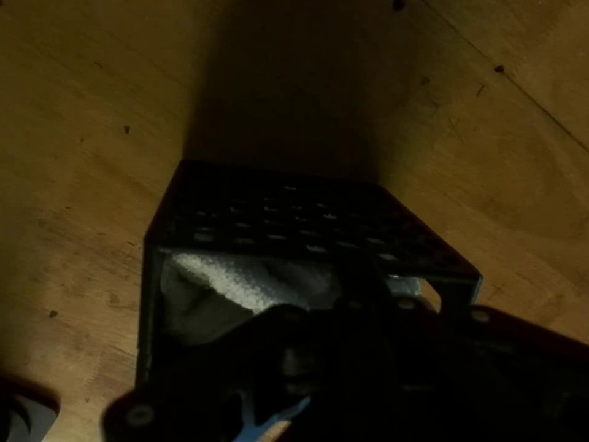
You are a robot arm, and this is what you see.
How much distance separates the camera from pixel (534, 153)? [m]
0.316 m.
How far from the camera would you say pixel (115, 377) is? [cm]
33.7 cm.
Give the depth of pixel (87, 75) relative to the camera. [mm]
260 mm.
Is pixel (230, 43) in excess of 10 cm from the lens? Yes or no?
Yes.
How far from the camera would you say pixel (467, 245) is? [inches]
13.2 in.
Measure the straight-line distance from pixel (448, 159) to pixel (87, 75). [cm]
23.5 cm.
